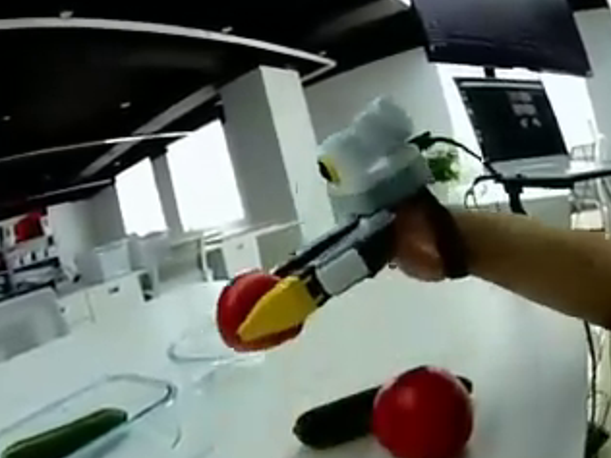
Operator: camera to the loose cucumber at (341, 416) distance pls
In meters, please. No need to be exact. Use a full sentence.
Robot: The distance from the camera to the loose cucumber at (341, 416) is 0.31 meters.
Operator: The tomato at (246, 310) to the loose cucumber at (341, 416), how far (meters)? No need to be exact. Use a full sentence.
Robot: A straight line from the tomato at (246, 310) to the loose cucumber at (341, 416) would be 0.12 meters long.
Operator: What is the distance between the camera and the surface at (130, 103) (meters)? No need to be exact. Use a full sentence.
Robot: In this image, the depth of the surface at (130, 103) is roughly 4.59 meters.
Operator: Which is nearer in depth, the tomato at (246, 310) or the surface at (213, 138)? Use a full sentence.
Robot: Between the tomato at (246, 310) and the surface at (213, 138), the one closer to the camera is the tomato at (246, 310).
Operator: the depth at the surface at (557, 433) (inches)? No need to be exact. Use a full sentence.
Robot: From the viewpoint of this photo, the surface at (557, 433) is 9 inches away.
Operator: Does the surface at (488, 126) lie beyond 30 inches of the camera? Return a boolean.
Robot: true
